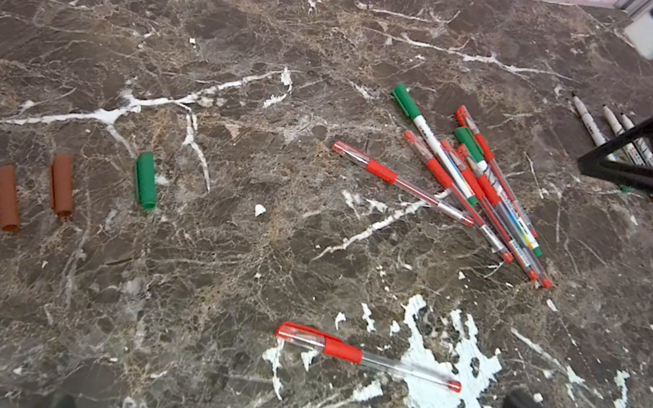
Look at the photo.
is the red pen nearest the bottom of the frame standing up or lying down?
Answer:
lying down
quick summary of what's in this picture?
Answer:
A brown marbled surface with a cluster of red pens and green-capped markers, another red pen lying apart, a few loose brown and green caps on the left, and some white markers by a black object at the right edge.
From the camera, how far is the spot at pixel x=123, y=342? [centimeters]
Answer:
28.3 cm
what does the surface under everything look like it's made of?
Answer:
brown marble or similar veined stone
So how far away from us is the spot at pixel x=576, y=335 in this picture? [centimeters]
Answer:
43.9 cm
